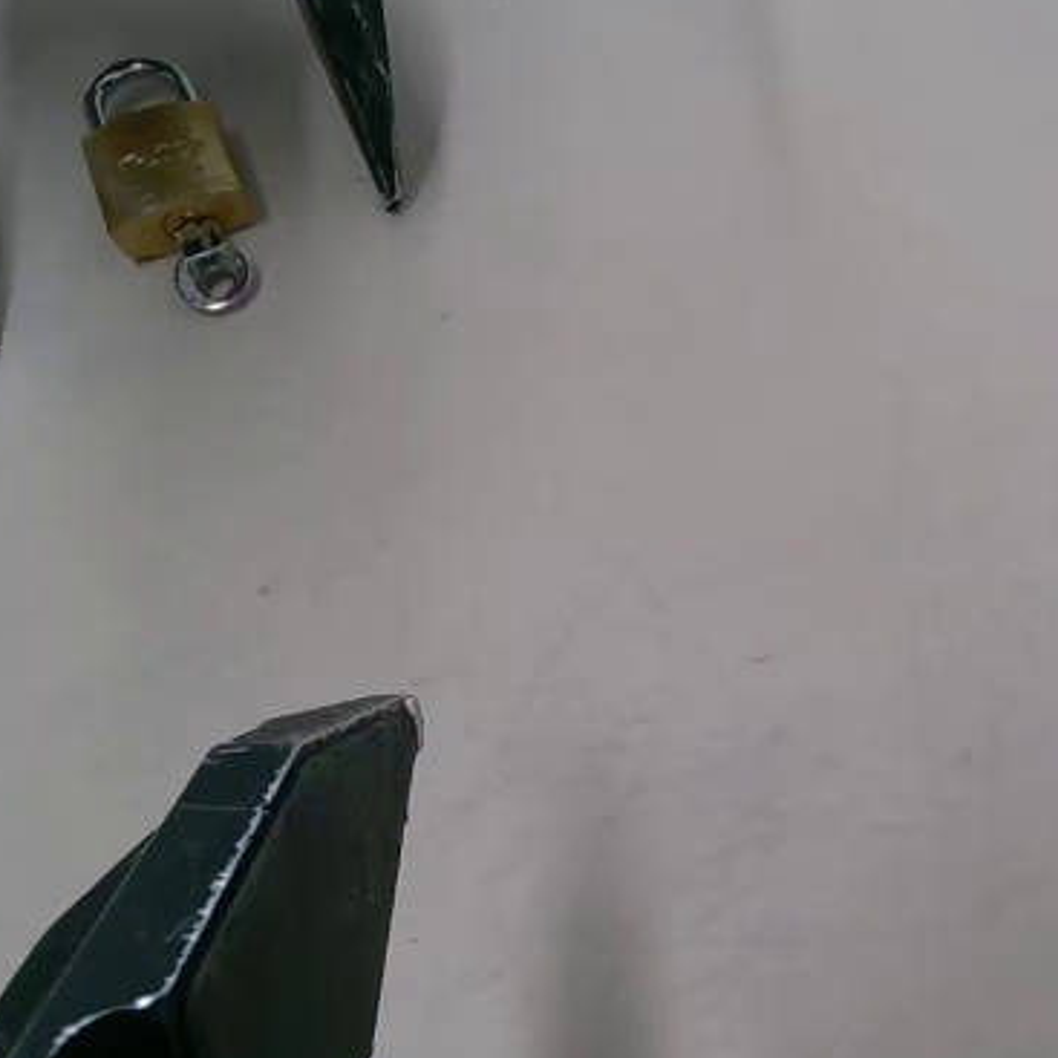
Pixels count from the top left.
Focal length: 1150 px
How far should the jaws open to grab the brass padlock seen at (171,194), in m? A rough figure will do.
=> Probably around 0.02 meters.
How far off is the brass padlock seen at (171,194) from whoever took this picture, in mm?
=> Roughly 187 millimeters.
